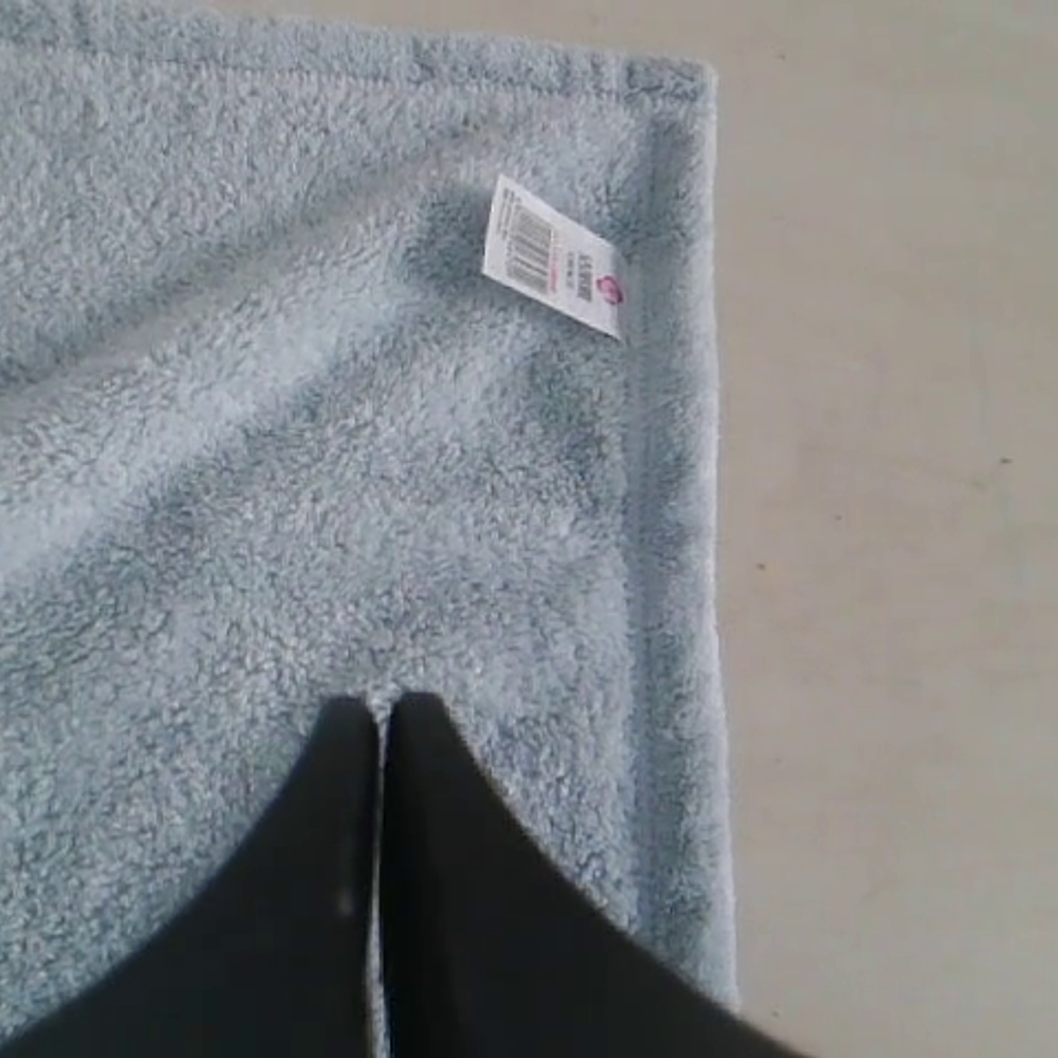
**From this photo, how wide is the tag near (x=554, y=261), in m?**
~0.039 meters

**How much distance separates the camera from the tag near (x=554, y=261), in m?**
~0.269 meters

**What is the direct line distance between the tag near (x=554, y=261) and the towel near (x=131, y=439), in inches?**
~4.4 inches

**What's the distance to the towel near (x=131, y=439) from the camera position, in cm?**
~24.0 centimeters

